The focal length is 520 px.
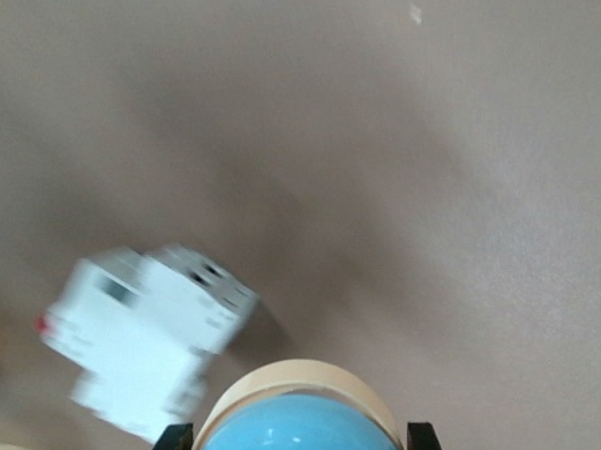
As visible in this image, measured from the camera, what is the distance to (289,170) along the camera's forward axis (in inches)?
9.40

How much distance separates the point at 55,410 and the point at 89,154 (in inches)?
5.34

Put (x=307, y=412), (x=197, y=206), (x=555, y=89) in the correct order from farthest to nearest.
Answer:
(x=197, y=206) → (x=555, y=89) → (x=307, y=412)

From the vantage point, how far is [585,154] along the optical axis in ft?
0.707

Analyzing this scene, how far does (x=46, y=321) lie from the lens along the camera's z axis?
0.270 meters

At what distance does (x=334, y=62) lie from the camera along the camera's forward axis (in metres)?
0.230

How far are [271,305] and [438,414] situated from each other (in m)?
0.095

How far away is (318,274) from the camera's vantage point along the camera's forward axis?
24.2 centimetres

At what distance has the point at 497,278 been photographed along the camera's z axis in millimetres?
228

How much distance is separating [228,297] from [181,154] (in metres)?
0.071

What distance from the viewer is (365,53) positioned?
0.745 feet

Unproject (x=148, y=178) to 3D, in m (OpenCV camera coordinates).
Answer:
(-0.071, -0.022, 0.251)

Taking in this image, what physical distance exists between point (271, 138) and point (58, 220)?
4.48 inches

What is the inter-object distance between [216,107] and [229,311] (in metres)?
0.093

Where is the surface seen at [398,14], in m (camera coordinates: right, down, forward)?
(0.041, -0.089, 0.223)

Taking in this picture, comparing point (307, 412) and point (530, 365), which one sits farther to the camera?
point (530, 365)

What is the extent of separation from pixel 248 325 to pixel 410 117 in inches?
4.80

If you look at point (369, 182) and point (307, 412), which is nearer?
point (307, 412)

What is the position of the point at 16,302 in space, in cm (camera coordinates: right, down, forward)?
(-14.4, 4.0, 27.1)

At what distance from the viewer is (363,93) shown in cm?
22.9

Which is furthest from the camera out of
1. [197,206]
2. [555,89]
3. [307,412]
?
[197,206]

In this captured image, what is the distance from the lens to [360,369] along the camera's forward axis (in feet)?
0.799

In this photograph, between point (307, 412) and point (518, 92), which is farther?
point (518, 92)
